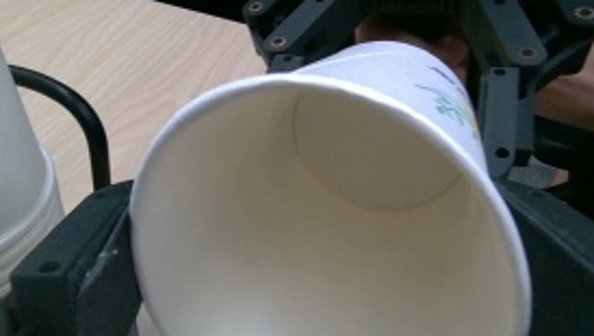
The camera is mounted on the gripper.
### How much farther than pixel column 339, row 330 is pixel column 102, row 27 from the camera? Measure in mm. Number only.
370

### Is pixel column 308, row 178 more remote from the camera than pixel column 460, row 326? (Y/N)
Y

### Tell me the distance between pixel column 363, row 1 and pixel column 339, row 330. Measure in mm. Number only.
123

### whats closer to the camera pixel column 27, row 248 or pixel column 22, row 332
pixel column 22, row 332

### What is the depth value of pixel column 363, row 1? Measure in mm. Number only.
176

